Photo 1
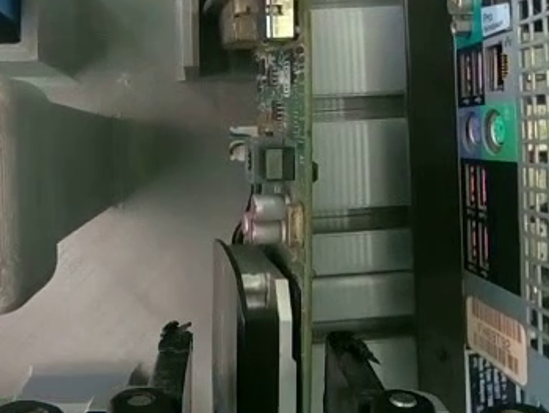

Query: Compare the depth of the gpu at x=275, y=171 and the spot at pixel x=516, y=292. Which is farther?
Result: spot at pixel x=516, y=292
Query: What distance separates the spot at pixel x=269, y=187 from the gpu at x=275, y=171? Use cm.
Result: 0.5
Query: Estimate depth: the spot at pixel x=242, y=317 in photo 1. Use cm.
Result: 14.0
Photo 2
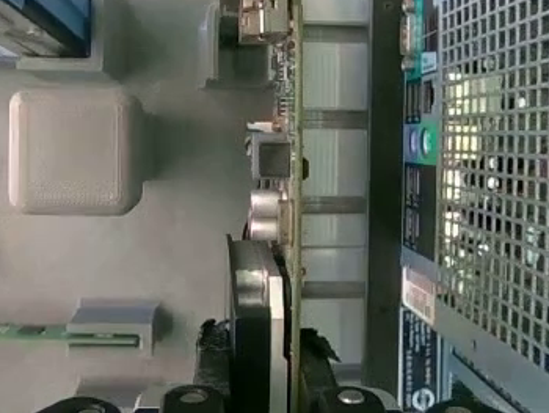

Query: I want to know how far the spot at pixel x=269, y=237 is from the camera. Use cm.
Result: 15.5
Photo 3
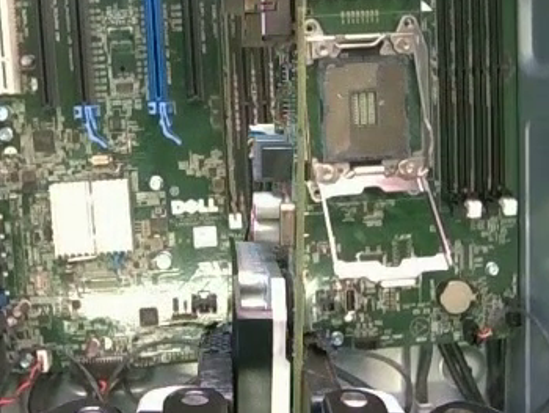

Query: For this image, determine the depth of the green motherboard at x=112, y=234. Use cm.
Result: 34.5
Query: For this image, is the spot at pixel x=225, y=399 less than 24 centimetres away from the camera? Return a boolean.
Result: true
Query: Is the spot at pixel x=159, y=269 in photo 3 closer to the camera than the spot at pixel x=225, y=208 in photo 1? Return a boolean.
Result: false
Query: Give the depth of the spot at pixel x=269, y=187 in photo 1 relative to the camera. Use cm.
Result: 14.5
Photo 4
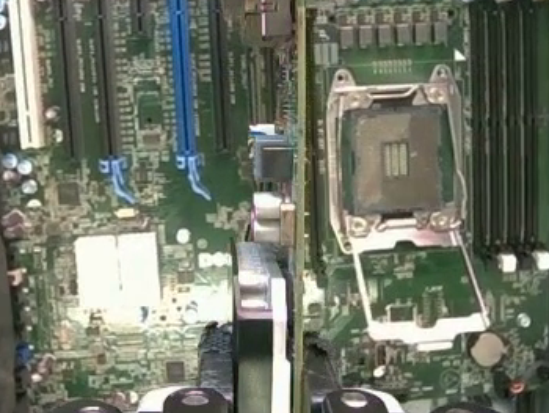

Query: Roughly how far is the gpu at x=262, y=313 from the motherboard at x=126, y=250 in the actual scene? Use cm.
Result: 21.9
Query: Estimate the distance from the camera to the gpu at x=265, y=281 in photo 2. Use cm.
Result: 14.0
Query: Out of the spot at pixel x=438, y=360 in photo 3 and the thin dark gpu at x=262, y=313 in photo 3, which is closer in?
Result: thin dark gpu at x=262, y=313 in photo 3
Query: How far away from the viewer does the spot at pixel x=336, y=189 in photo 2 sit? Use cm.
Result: 28.9
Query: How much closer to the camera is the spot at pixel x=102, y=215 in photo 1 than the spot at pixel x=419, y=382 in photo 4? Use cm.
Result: 16.9
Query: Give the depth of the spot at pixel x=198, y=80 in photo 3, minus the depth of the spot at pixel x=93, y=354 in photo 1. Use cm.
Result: 12.6
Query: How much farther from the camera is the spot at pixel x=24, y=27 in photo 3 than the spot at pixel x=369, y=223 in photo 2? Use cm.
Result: 4.9
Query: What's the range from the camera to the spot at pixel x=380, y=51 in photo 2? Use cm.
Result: 26.8
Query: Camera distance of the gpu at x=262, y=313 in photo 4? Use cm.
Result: 13.3
